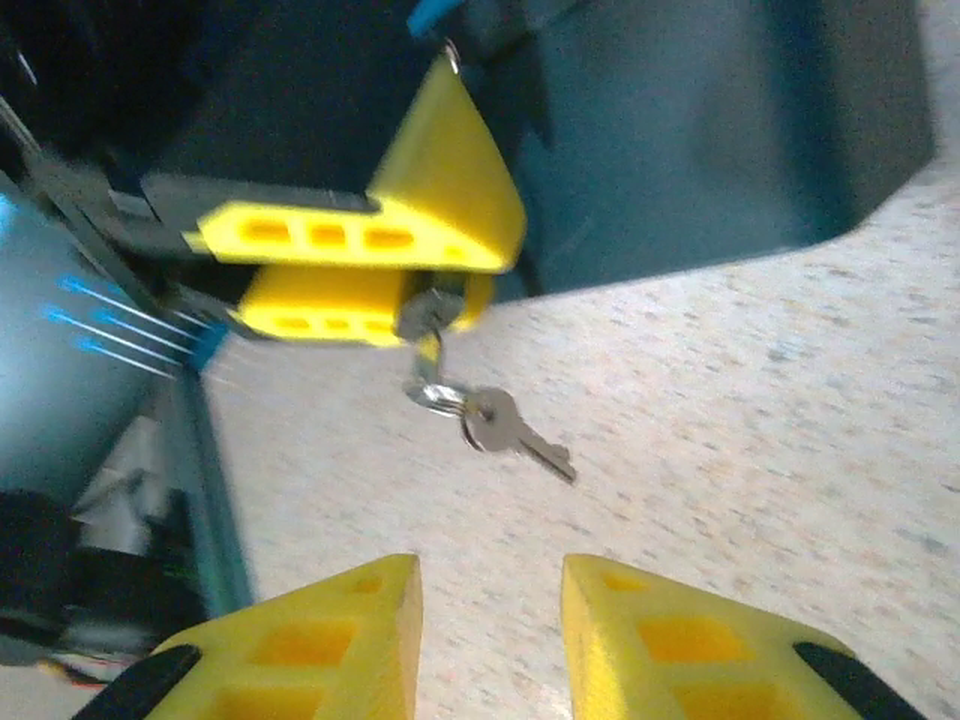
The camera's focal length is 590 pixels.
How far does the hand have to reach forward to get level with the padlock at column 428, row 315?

72 mm

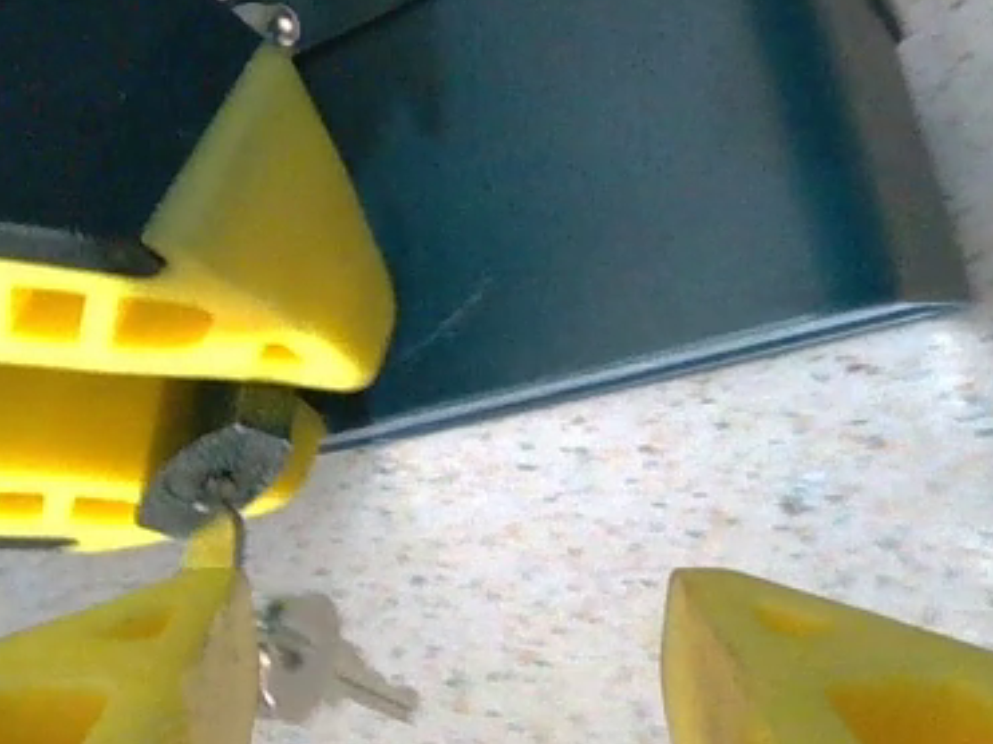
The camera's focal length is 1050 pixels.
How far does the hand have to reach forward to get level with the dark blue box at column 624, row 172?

57 mm

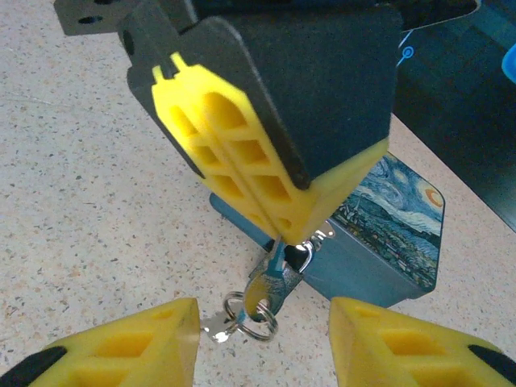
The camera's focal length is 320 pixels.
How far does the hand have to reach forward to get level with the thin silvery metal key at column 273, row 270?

9 mm

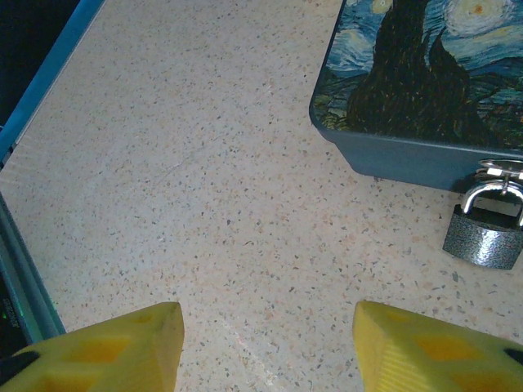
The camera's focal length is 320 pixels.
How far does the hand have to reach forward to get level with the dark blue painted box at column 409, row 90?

74 mm

